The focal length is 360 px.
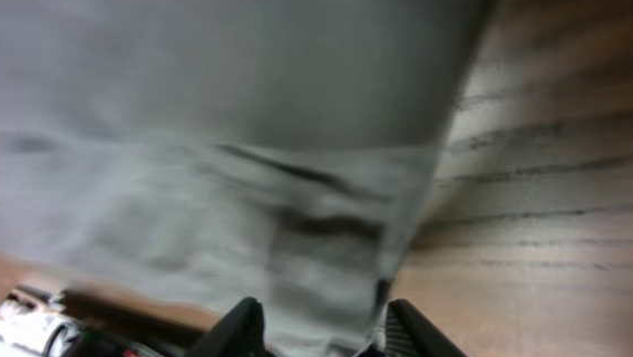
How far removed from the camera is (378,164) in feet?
0.251

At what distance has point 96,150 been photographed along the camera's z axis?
0.396 feet

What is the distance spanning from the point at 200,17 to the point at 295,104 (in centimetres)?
2.3

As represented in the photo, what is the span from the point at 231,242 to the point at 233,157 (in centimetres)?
4.9

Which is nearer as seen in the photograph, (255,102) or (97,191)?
(255,102)

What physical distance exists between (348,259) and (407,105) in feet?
0.201

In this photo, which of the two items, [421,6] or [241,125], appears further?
[241,125]

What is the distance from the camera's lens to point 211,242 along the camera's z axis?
0.140 meters

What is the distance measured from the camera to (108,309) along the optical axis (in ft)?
1.350

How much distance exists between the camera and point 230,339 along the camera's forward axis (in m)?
0.068

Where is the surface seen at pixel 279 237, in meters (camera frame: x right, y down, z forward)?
(-0.012, 0.019, 0.117)

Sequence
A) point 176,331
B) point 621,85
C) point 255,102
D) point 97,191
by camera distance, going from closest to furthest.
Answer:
point 621,85
point 255,102
point 97,191
point 176,331

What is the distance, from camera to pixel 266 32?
0.063 metres

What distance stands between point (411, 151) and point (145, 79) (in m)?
0.062

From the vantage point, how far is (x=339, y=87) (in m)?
0.065

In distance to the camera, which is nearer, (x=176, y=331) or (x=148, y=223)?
(x=148, y=223)

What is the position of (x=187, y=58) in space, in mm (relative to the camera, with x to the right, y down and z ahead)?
(-26, -24, 74)

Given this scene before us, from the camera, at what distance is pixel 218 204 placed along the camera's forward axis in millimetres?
117

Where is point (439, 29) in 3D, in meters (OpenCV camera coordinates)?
(0.018, -0.021, 0.051)

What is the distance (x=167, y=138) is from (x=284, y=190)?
35 mm

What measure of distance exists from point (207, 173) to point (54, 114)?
0.179ft

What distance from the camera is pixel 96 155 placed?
4.90 inches

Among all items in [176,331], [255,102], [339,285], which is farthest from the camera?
[176,331]
